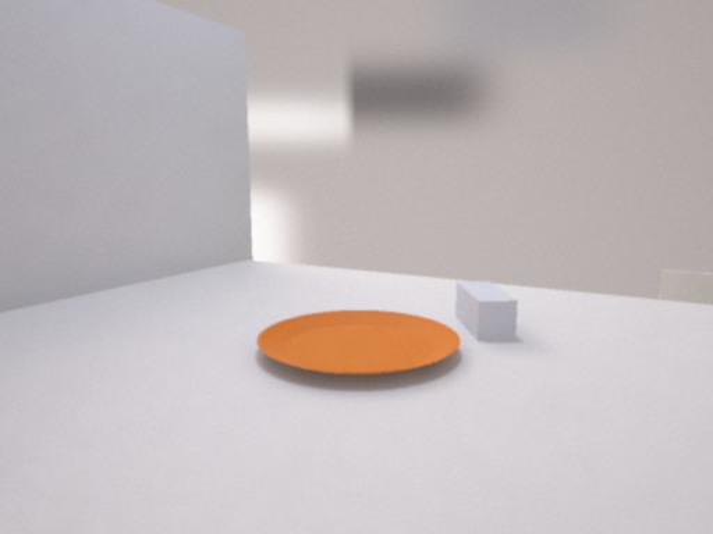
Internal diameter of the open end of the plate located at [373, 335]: 6.9 in
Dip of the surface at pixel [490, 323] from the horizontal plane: 90 degrees
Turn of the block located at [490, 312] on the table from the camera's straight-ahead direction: 3 degrees
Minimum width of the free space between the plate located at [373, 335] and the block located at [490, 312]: 1.0 in
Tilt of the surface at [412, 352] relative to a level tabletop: 0 degrees
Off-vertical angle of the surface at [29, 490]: 90 degrees
